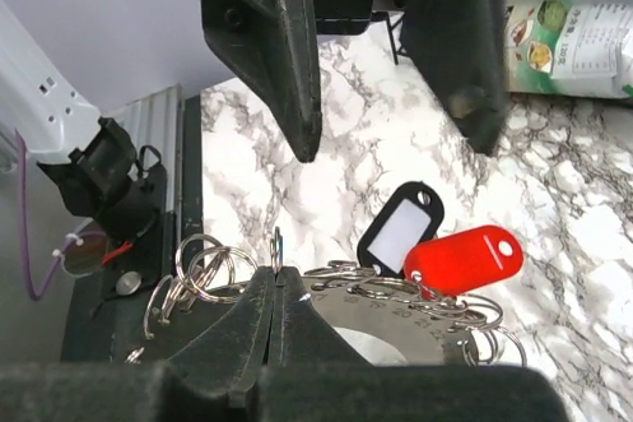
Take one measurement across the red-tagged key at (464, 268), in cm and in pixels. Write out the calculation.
Physical span ≈ 2.2 cm
Edge pixels: (455, 235), (471, 290)
Apparent span = √((471 - 455)² + (290 - 235)²) = 57 px
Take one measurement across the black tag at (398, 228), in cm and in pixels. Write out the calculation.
Physical span ≈ 1.9 cm
Edge pixels: (378, 213), (418, 243)
Apparent span = √((418 - 378)² + (243 - 213)²) = 50 px
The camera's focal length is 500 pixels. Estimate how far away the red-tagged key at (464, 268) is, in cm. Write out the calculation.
Depth = focal length · physical span / apparent span = 500 · 2.2 / 57 = 19.3 cm
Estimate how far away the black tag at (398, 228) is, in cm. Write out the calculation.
Depth = focal length · physical span / apparent span = 500 · 1.9 / 50 = 19.0 cm
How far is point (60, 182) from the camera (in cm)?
51.1
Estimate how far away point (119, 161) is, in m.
0.527
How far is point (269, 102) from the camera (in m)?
0.144
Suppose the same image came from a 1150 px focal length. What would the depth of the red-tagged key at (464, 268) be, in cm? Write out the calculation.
Depth = focal length · physical span / apparent span = 1150 · 2.2 / 57 = 44.4 cm
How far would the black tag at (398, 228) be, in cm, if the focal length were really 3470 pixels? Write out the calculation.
Depth = focal length · physical span / apparent span = 3470 · 1.9 / 50 = 131.9 cm
